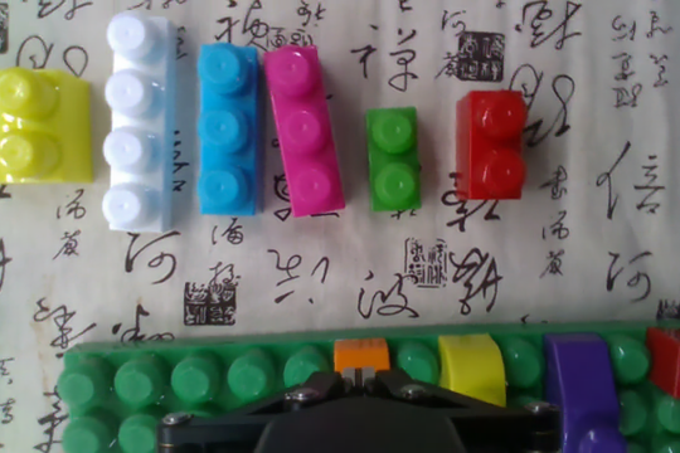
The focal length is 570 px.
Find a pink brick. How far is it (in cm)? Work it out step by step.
Pixel: (294, 74)
Edges: (288, 45), (321, 212)
Size in pixels = sqrt((321 - 288)^2 + (212 - 45)^2) = 170 px
Actual size: about 9.0 cm
Distance from the camera = focal length * actual size / size in pixels = 570 * 9.0 / 170 = 30.2 cm
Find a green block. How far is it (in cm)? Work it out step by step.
Pixel: (394, 167)
Edges: (391, 108), (396, 208)
Size in pixels = sqrt((396 - 391)^2 + (208 - 108)^2) = 100 px
Actual size: about 5.8 cm
Distance from the camera = focal length * actual size / size in pixels = 570 * 5.8 / 100 = 33.1 cm
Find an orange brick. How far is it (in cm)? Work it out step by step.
Pixel: (358, 352)
Edges: (334, 356), (388, 354)
Size in pixels = sqrt((388 - 334)^2 + (356 - 354)^2) = 54 px
Actual size: about 3.1 cm
Distance from the camera = focal length * actual size / size in pixels = 570 * 3.1 / 54 = 32.7 cm
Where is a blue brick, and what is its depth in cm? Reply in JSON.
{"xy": [229, 127], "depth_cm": 30.0}
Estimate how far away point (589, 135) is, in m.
0.370
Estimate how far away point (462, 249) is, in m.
0.368
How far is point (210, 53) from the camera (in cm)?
29.8
